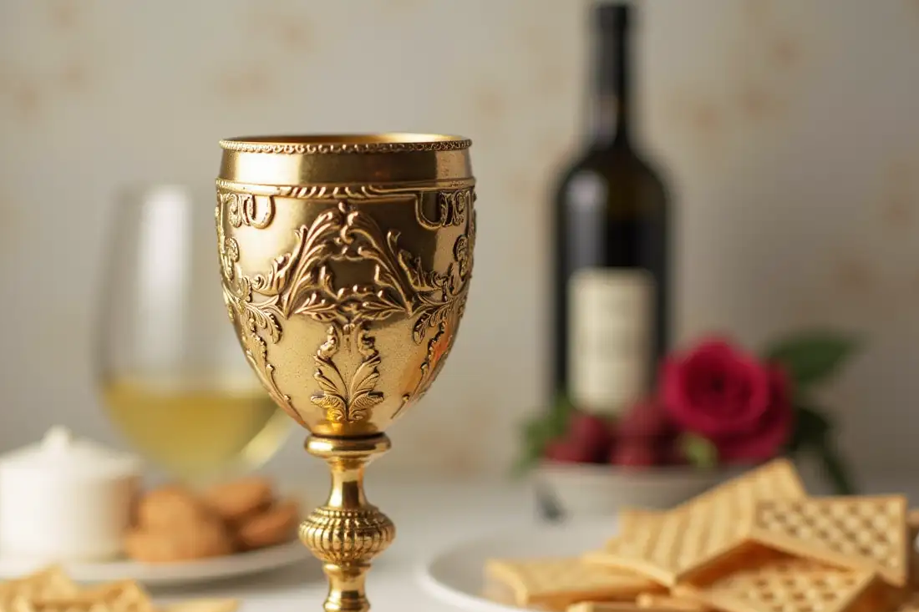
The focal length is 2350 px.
the gold goblet depth = 70.2 cm
length (the wine glass) = 13.0 cm
the square cracker at 698,527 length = 7.6 cm
the sugar bowl lid range from camera = 93.4 cm
